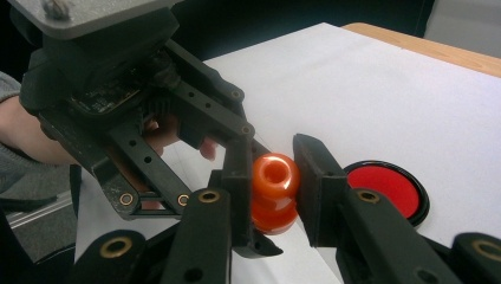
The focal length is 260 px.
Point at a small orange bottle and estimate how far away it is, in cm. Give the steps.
Position in the image: (275, 180)
Endpoints: (274, 234), (277, 154)
Apparent size = √((277 − 274)² + (234 − 154)²) = 80 px
True size ≈ 3.0 cm
Depth = focal length × true size / apparent size = 260 × 3.0 / 80 = 9.8 cm
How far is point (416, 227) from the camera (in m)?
0.188
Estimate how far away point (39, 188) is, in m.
1.348
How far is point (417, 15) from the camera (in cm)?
107.6
